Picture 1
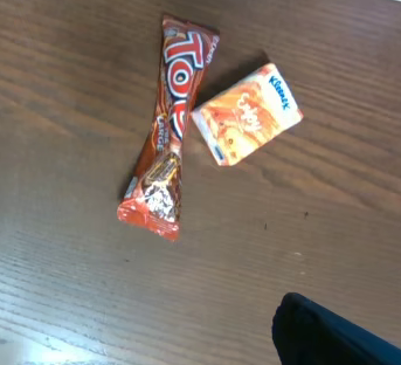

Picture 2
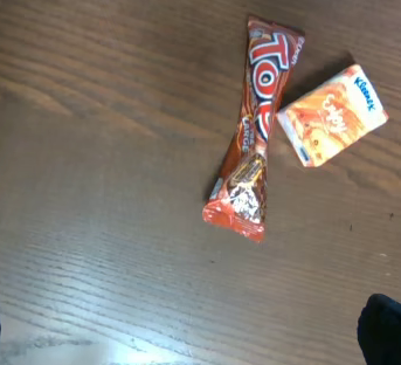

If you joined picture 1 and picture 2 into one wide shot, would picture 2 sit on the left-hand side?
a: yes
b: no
a
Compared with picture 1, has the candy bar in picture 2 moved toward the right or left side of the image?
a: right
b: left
a
